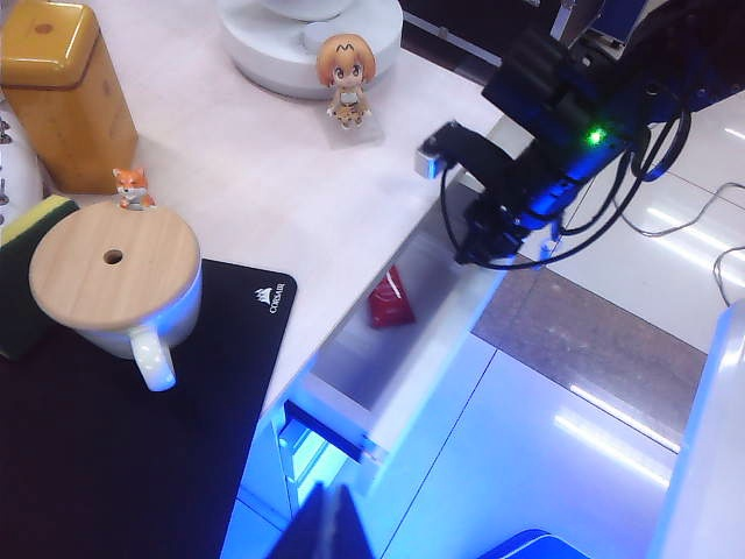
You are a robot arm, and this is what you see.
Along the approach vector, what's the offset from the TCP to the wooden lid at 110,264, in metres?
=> 0.243 metres
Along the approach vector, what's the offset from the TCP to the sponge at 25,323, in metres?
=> 0.251 metres
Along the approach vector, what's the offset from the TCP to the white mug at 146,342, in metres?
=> 0.207 metres
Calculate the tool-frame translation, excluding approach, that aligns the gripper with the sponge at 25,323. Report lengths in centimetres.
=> 24.9 centimetres left; 13.1 centimetres down
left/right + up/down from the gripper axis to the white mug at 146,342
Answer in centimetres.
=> 14.2 centimetres left; 11.7 centimetres down
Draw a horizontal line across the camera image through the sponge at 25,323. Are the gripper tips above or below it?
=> below
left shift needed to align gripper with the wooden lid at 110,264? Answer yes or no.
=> yes
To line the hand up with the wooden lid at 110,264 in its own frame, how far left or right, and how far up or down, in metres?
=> 0.171 metres left; 0.080 metres down
